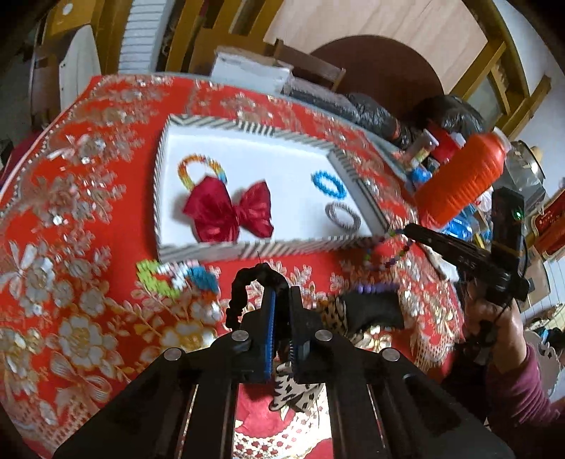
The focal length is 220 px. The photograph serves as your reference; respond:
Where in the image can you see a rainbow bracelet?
(201, 168)

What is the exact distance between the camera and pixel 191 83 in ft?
1.334

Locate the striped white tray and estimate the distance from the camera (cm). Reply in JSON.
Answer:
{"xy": [219, 249], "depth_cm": 19.2}

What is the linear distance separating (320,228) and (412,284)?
0.671ft

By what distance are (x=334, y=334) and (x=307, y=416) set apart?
153 millimetres

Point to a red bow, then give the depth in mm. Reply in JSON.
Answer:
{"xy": [230, 212], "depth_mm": 219}

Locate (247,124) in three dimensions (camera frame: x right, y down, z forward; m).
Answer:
(-0.058, -0.184, 0.318)

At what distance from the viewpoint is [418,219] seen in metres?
0.476

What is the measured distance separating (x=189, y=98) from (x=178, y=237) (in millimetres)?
359

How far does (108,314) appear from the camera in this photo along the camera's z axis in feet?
0.441

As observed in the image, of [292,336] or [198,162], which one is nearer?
[292,336]

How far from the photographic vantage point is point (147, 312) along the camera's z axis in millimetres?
153

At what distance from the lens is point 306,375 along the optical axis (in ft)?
0.216

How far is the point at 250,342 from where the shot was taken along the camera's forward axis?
78 millimetres

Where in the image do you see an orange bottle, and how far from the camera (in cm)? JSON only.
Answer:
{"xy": [463, 184], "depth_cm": 37.3}

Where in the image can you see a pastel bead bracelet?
[177, 277]

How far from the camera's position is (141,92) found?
32.6 centimetres

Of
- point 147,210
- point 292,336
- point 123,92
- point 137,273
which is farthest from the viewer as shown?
point 123,92

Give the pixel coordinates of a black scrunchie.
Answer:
[244,286]

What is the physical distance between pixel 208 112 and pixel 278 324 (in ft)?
1.368

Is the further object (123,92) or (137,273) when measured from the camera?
(123,92)

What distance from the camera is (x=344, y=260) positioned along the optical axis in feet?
0.944

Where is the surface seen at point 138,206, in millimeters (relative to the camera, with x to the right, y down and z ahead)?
(-161, -35, 202)
